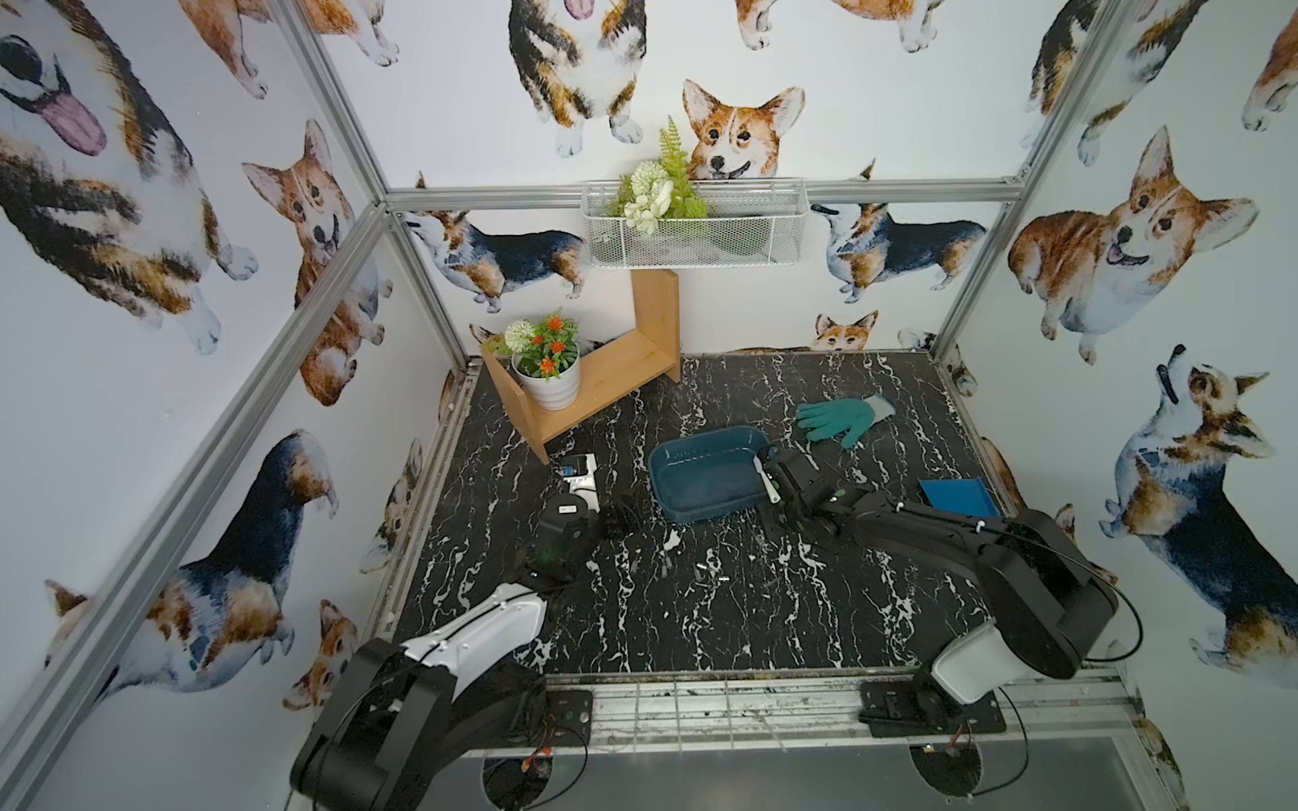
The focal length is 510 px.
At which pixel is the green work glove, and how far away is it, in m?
(853, 419), 1.101 m
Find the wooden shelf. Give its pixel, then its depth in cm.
(618, 365), 116.2 cm
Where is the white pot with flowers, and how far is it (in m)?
(545, 353), 0.943 m
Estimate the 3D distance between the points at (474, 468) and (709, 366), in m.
0.573
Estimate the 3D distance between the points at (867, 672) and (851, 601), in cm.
10.9
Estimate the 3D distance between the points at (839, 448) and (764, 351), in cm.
33.4
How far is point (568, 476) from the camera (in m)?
0.756
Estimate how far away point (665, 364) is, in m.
1.139
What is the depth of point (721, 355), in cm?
126.2
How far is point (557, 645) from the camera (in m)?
0.824
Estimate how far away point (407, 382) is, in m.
0.849
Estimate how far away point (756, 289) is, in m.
1.149
